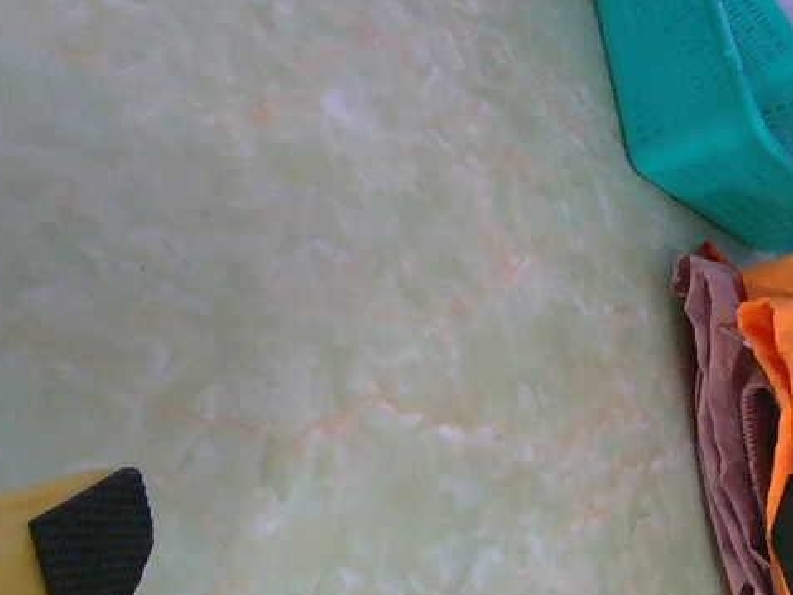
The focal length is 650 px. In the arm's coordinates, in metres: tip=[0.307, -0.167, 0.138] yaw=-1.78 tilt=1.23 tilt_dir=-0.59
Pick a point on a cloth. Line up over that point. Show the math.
Cloth: pixel (729, 373)
Spot straight below the gripper: (117, 542)
Error right in the image ≈ 0.343 m
Error up in the image ≈ 0.140 m
Image right, in the arm's axes = (cos(yaw), sin(yaw)) = (cos(-1.78), sin(-1.78)) = (-0.208, -0.978)
Image up, in the arm's axes = (-sin(yaw), cos(yaw)) = (0.978, -0.208)
Move = error right × image right + error up × image up = 0.343 × (-0.208, -0.978) + 0.140 × (0.978, -0.208) = (0.066, -0.365) m
Target = tip + move = (0.307, -0.167) + (0.066, -0.365) = (0.373, -0.532) m
Distance to move = √(0.066² + (-0.365)²) = 0.371 m
Lined up to begin with (within 0.02 m)? 0.371 ≥ 0.02, so no
